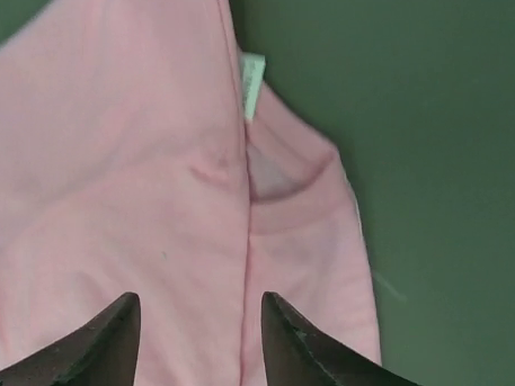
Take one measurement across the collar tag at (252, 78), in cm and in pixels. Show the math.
True size: about 3.2 cm
Edge pixels: (252, 53), (252, 119)
Size in the image = 119 - 53 = 66 px
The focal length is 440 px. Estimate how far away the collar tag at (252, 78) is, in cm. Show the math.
Distance from the camera = focal length * true size / size in the image = 440 * 3.2 / 66 = 21.3 cm
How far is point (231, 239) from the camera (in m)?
0.24
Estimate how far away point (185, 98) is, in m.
0.23
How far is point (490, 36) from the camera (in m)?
0.18
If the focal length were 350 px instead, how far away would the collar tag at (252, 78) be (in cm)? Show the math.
Distance from the camera = focal length * true size / size in the image = 350 * 3.2 / 66 = 17.0 cm
